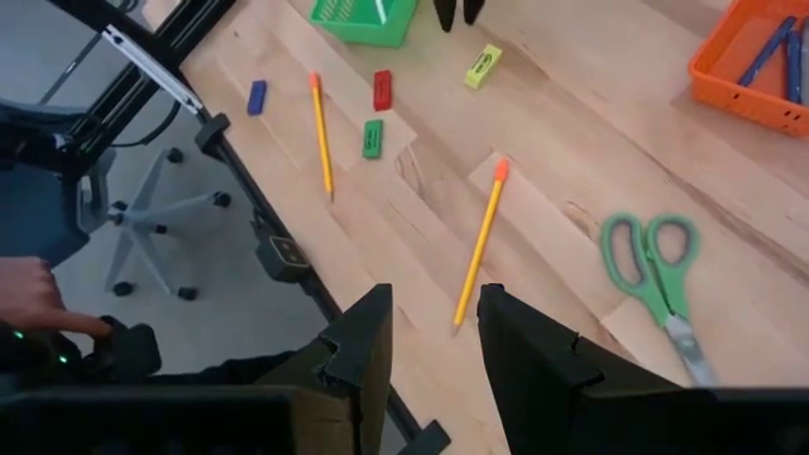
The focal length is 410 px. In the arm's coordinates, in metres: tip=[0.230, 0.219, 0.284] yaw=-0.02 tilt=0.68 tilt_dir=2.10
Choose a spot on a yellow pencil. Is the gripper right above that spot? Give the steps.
Yellow pencil: pixel (501, 172)
Going straight down, the gripper lands at: (541, 312)
Gap right in the picture ≈ -0.029 m
Gap up in the picture ≈ 0.140 m
Picture right, in the arm's axes = (cos(yaw), sin(yaw)) = (cos(-0.02), sin(-0.02)) = (1.000, -0.020)
Picture up, in the arm's axes = (-sin(yaw), cos(yaw)) = (0.020, 1.000)
Move = gap right × picture right + gap up × picture up = -0.029 × (1.000, -0.020) + 0.140 × (0.020, 1.000) = (-0.026, 0.141) m
Target = tip + move = (0.230, 0.219) + (-0.026, 0.141) = (0.204, 0.360) m
Distance to move = √((-0.026)² + 0.141²) = 0.143 m
Lined up (within 0.02 m)? 0.143 ≥ 0.02, so no
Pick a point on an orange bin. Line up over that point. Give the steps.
Orange bin: pixel (751, 20)
Going straight down, the gripper lands at: (541, 312)
Gap right in the picture ≈ 0.198 m
Gap up in the picture ≈ 0.256 m
Picture right, in the arm's axes = (cos(yaw), sin(yaw)) = (cos(-0.02), sin(-0.02)) = (1.000, -0.020)
Picture up, in the arm's axes = (-sin(yaw), cos(yaw)) = (0.020, 1.000)
Move = gap right × picture right + gap up × picture up = 0.198 × (1.000, -0.020) + 0.256 × (0.020, 1.000) = (0.203, 0.252) m
Target = tip + move = (0.230, 0.219) + (0.203, 0.252) = (0.433, 0.471) m
Distance to move = √(0.203² + 0.252²) = 0.324 m
Lined up before the move (within 0.02 m)? 0.324 ≥ 0.02, so no
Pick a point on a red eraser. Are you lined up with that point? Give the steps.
Red eraser: pixel (383, 87)
Going straight down, the gripper lands at: (541, 312)
Gap right in the picture ≈ -0.162 m
Gap up in the picture ≈ 0.267 m
Picture right, in the arm's axes = (cos(yaw), sin(yaw)) = (cos(-0.02), sin(-0.02)) = (1.000, -0.020)
Picture up, in the arm's axes = (-sin(yaw), cos(yaw)) = (0.020, 1.000)
Move = gap right × picture right + gap up × picture up = -0.162 × (1.000, -0.020) + 0.267 × (0.020, 1.000) = (-0.157, 0.270) m
Target = tip + move = (0.230, 0.219) + (-0.157, 0.270) = (0.073, 0.489) m
Distance to move = √((-0.157)² + 0.270²) = 0.312 m
Lined up (within 0.02 m)? 0.312 ≥ 0.02, so no
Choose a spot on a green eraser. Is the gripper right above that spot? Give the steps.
Green eraser: pixel (372, 140)
Going straight down, the gripper lands at: (541, 312)
Gap right in the picture ≈ -0.176 m
Gap up in the picture ≈ 0.200 m
Picture right, in the arm's axes = (cos(yaw), sin(yaw)) = (cos(-0.02), sin(-0.02)) = (1.000, -0.020)
Picture up, in the arm's axes = (-sin(yaw), cos(yaw)) = (0.020, 1.000)
Move = gap right × picture right + gap up × picture up = -0.176 × (1.000, -0.020) + 0.200 × (0.020, 1.000) = (-0.172, 0.204) m
Target = tip + move = (0.230, 0.219) + (-0.172, 0.204) = (0.058, 0.423) m
Distance to move = √((-0.172)² + 0.204²) = 0.267 m
Lined up (within 0.02 m)? 0.267 ≥ 0.02, so no
